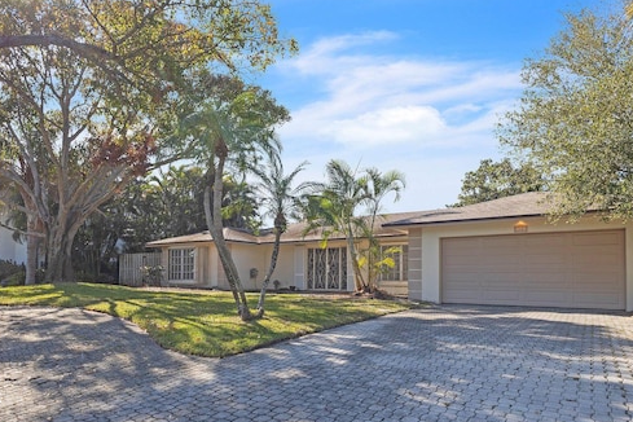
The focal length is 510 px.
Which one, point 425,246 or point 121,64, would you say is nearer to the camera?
point 121,64

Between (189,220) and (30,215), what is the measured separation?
10.9 m

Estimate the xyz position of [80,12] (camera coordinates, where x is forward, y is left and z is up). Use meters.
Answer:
(11.23, 5.14, 4.35)

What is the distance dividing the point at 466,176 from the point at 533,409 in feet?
106

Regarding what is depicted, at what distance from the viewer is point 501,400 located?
5.62m

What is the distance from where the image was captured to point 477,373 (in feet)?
22.3

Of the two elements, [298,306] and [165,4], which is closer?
[165,4]

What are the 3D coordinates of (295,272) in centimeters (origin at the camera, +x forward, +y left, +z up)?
(2400, 95, -287)

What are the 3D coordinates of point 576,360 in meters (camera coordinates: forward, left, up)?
(7.57, -3.90, -2.24)

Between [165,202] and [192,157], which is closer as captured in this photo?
[192,157]

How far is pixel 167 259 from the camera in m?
26.8

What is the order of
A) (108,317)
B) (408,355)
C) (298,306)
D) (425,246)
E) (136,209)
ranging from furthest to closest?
1. (136,209)
2. (425,246)
3. (298,306)
4. (108,317)
5. (408,355)

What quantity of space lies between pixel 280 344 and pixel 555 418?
481cm

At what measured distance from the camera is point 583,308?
1434 centimetres

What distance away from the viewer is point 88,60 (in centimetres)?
924

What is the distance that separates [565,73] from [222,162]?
13141mm

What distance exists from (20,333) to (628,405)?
967cm

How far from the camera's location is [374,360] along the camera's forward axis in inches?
301

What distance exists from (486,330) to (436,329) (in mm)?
979

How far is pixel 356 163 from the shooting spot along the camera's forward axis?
1823 cm

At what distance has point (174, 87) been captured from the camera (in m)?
10.6

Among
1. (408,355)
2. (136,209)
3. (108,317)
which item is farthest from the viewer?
(136,209)

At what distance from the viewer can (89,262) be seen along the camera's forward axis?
3044 cm
